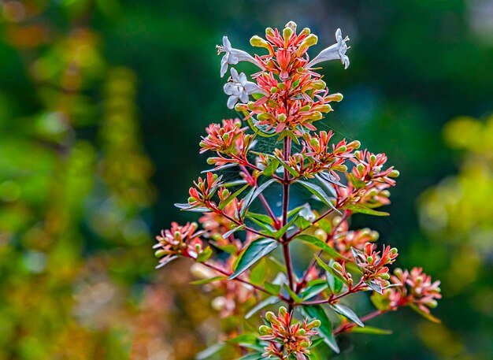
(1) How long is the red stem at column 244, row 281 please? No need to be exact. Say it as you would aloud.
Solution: Four centimetres.
